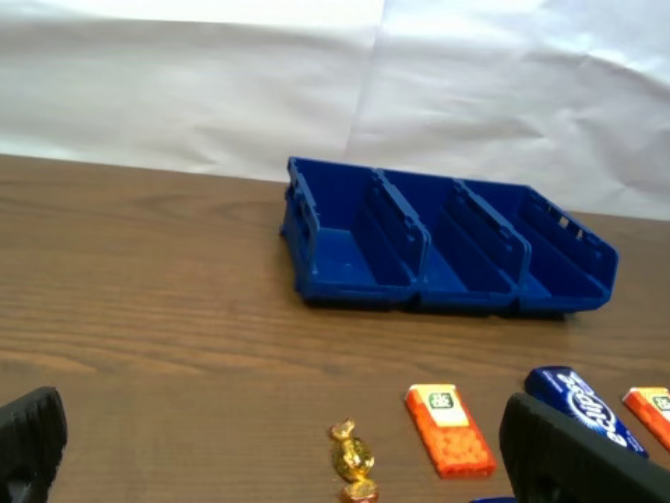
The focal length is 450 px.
between the orange box at (458, 449) and the blue tray at (405, 239), the one closer to the fingertips is the orange box.
The displacement taking the gold candy at (353, 458) to the blue tray at (405, 239), expressed in the camera's left/right, up/down and forward/back, is 6.9 cm to the right, 13.7 cm up and 13.0 cm forward.
